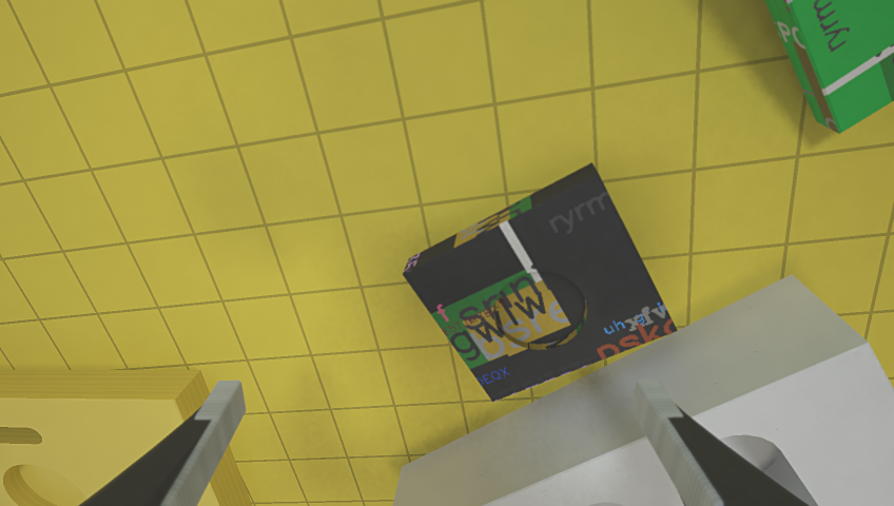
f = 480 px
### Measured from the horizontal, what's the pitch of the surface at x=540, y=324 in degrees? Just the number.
0

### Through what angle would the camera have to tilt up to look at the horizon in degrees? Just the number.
64

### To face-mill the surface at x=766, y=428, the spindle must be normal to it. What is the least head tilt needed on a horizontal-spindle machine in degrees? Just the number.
90

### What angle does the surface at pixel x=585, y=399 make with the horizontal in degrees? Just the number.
90

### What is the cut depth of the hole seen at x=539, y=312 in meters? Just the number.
0.003

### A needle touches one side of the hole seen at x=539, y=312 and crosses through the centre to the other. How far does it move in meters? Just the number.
0.028

